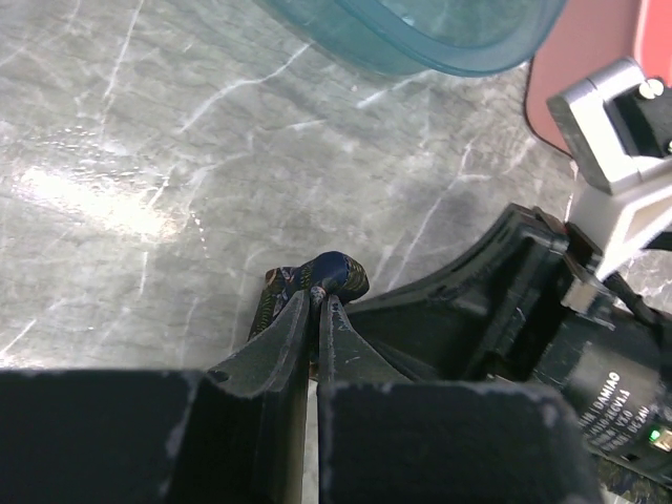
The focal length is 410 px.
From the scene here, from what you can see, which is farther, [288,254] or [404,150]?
[404,150]

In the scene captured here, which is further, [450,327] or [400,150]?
[400,150]

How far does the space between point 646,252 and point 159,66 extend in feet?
1.341

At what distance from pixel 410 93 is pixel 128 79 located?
16.1 cm

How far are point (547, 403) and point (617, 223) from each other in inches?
4.92

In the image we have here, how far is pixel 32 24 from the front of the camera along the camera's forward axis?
17.6cm

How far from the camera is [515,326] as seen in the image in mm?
145

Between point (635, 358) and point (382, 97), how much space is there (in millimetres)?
187

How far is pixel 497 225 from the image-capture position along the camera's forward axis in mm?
174

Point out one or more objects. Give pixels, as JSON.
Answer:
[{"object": "long dark leaf-patterned fabric tie", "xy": [328, 275]}]

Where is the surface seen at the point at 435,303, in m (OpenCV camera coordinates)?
(0.039, 0.019, 0.161)

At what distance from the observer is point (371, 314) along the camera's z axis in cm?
18.0

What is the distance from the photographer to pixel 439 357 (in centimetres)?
17.3

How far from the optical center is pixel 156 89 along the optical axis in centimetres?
19.6

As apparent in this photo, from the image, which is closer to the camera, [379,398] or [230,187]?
[379,398]

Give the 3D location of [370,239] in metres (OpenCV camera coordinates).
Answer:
(0.021, -0.009, 0.244)

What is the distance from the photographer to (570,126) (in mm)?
146

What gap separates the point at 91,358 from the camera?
18.2 cm
